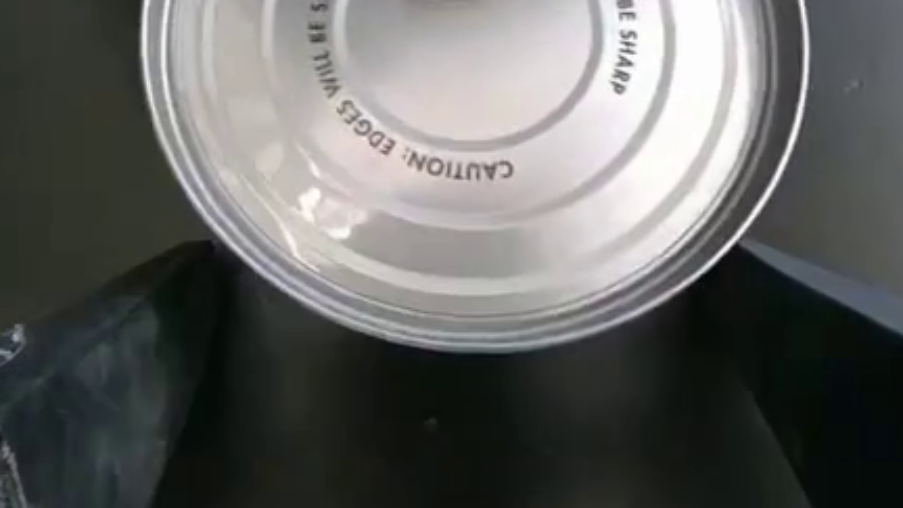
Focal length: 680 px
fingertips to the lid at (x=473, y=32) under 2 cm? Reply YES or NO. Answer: NO
